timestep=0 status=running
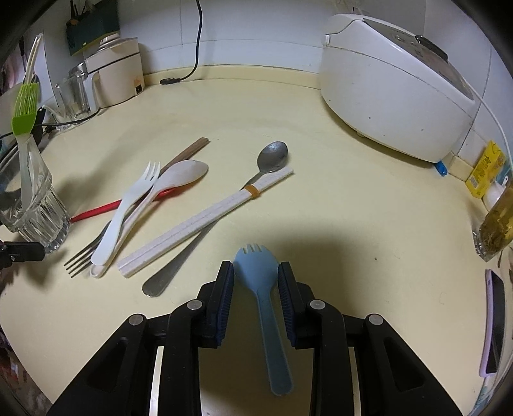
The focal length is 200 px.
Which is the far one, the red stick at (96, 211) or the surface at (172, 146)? the surface at (172, 146)
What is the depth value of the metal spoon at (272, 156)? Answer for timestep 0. around 19.1 cm
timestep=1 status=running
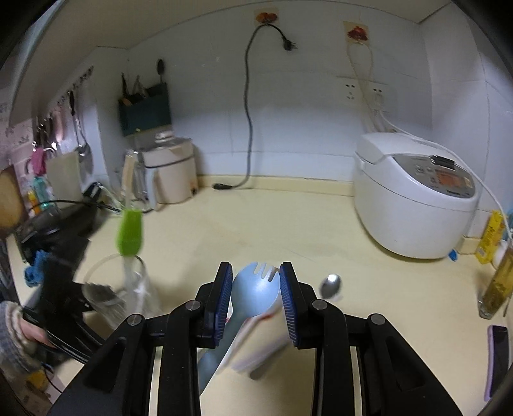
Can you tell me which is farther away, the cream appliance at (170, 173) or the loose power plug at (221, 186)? the loose power plug
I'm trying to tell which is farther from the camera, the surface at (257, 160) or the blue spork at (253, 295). the surface at (257, 160)
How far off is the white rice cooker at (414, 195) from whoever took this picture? around 22.1 cm
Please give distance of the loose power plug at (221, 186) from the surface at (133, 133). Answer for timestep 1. around 40.9 cm
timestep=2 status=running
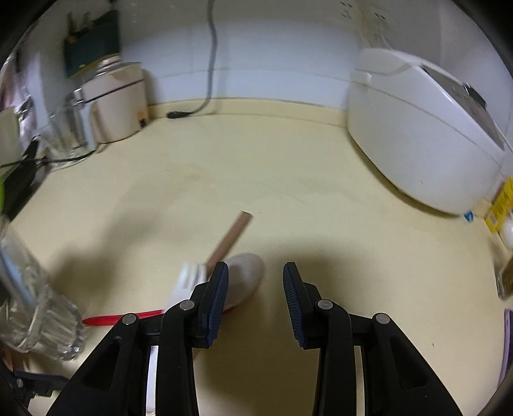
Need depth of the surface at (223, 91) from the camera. around 42.3 cm
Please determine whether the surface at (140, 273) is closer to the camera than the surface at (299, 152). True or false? true
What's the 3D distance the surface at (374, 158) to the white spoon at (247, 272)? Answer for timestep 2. around 24.9 cm
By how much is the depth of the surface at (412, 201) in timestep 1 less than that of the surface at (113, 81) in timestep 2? 4.4 cm
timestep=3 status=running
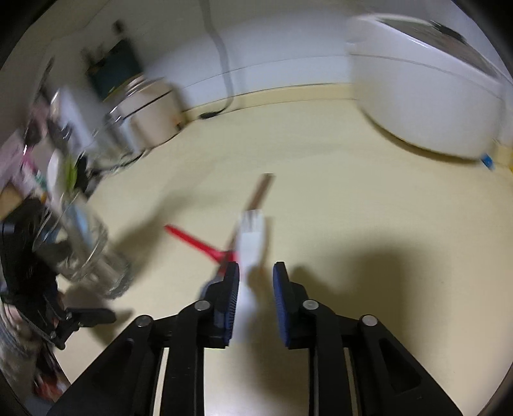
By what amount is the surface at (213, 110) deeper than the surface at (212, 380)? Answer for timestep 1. around 40.8 cm
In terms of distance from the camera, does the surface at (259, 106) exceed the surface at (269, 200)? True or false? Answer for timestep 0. true
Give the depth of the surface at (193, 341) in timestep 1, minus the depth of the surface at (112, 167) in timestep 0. -14.7 cm
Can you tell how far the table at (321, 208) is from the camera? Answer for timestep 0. around 17.0 cm
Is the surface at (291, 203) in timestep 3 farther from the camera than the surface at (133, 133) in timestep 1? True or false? false
